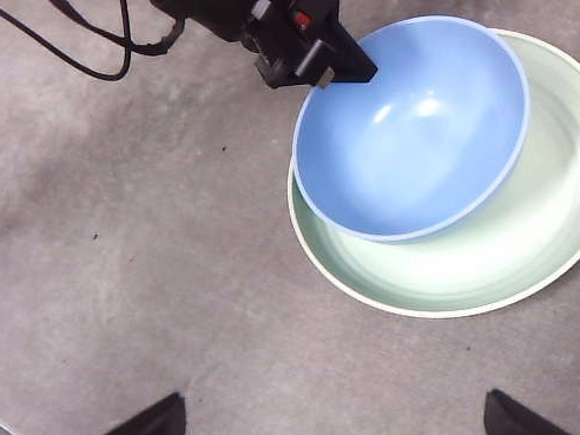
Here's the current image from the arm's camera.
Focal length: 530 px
Side of the gripper the green plate at pixel [541, 221] is on (as seen in the image): right
In the photo, the green plate at pixel [541, 221] appears, relative to the blue bowl at pixel [400, 152], more to the right.
The way the blue bowl at pixel [400, 152] must go, vertically in the frame, to land at the green plate at pixel [541, 221] is down.
